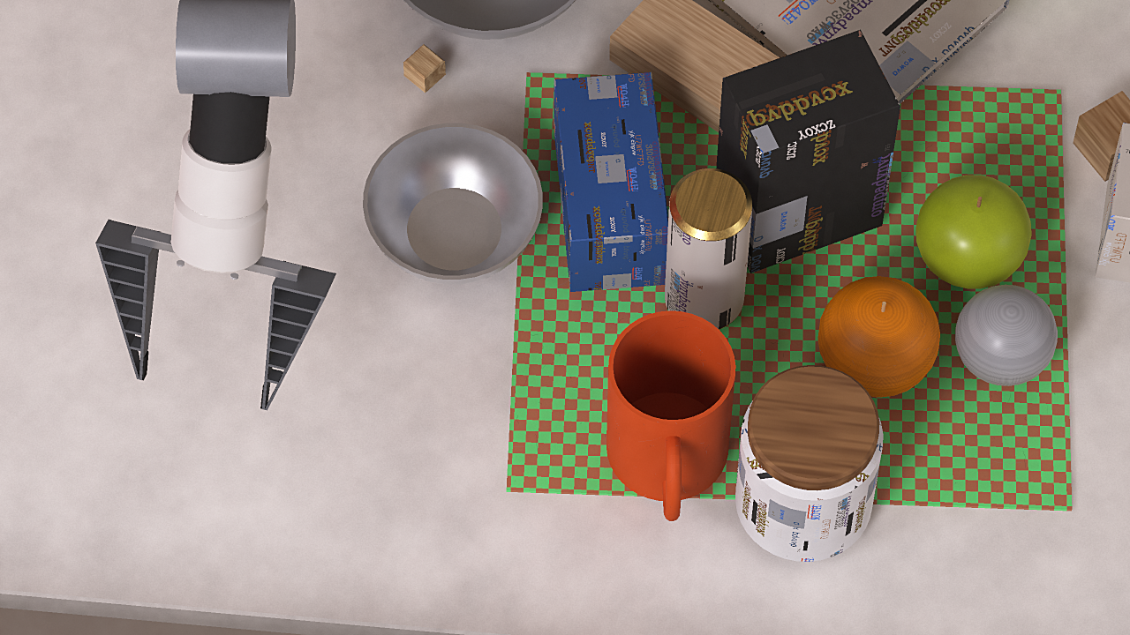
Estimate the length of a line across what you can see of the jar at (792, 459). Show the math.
True size ≈ 8.7 cm
Edge pixels: (739, 451), (877, 474)
Size in the image = √((877 - 739)² + (474 - 451)²) = 140 px
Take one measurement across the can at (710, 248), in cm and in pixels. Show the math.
True size ≈ 5.2 cm
Edge pixels: (667, 245), (748, 251)
Size in the image = √((748 - 667)² + (251 - 245)²) = 81 px
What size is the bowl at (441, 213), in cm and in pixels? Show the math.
True size ≈ 11.5 cm
Edge pixels: (392, 262), (512, 143)
Size in the image = √((512 - 392)² + (262 - 143)²) = 169 px
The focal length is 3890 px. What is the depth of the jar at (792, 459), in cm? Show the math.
Depth = focal length × true size / size in the image = 3890 × 8.7 / 140 = 241.7 cm
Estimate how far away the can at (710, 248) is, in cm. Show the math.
Depth = focal length × true size / size in the image = 3890 × 5.2 / 81 = 249.7 cm
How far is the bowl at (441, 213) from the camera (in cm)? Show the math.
Depth = focal length × true size / size in the image = 3890 × 11.5 / 169 = 264.7 cm
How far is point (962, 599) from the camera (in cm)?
250.5
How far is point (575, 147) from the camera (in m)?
2.57
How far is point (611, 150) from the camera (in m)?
2.57
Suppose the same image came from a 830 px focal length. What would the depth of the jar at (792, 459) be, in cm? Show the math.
Depth = focal length × true size / size in the image = 830 × 8.7 / 140 = 51.6 cm
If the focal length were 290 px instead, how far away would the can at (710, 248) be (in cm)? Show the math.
Depth = focal length × true size / size in the image = 290 × 5.2 / 81 = 18.6 cm
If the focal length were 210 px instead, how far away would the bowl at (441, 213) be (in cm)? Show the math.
Depth = focal length × true size / size in the image = 210 × 11.5 / 169 = 14.3 cm
